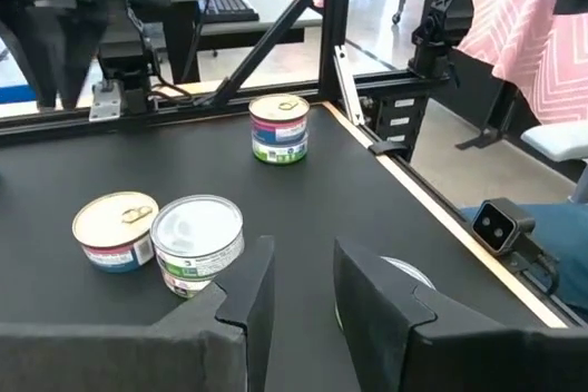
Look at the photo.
forward reach from the gripper tips to the gold-topped tin at 115,227 (mm):
234
the gold-topped tin at 115,227 lateral side relative to the gripper:
left
